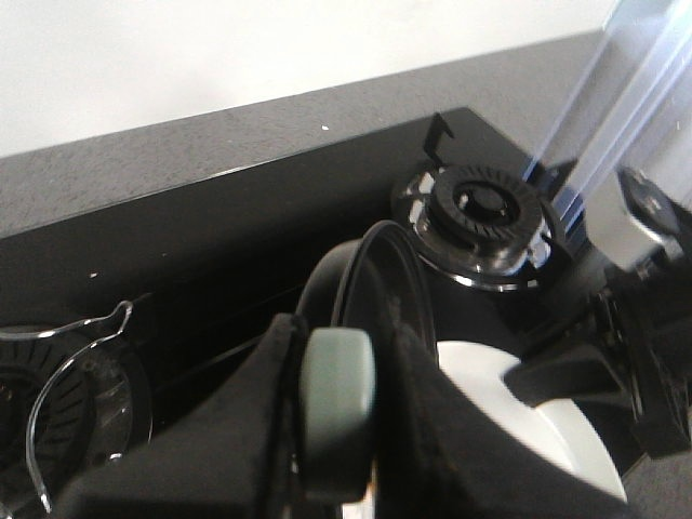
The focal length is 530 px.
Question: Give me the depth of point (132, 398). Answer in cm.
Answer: 34.6 cm

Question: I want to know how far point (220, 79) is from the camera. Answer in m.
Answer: 0.582 m

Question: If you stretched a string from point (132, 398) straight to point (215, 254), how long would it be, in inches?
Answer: 5.7 in

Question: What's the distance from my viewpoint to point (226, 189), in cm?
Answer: 52.1 cm

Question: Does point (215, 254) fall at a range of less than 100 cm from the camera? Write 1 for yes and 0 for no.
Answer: 1

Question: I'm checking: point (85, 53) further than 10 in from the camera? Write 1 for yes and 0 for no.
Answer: 1

